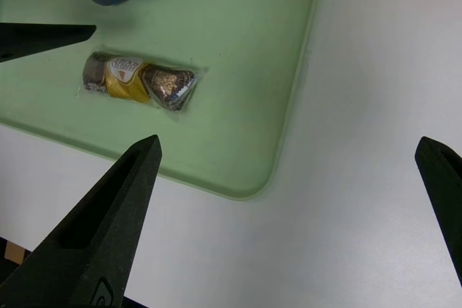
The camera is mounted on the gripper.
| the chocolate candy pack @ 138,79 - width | 0.041 m |
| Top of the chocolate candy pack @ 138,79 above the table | 0.039 m |
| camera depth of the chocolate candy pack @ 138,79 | 0.300 m |
